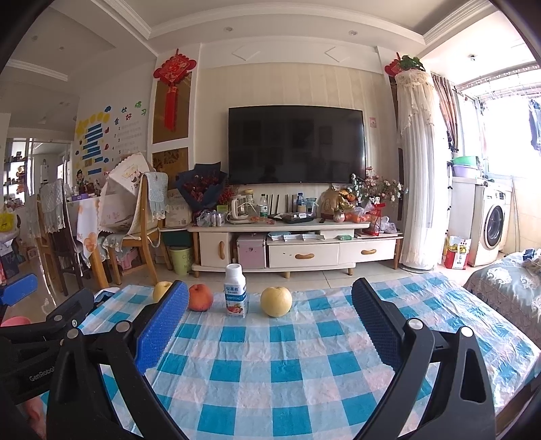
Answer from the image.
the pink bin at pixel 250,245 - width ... 8.3 in
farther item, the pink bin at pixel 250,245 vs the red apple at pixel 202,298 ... the pink bin
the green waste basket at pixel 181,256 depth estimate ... 65.4 in
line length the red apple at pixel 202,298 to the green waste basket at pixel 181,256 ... 51.6 in
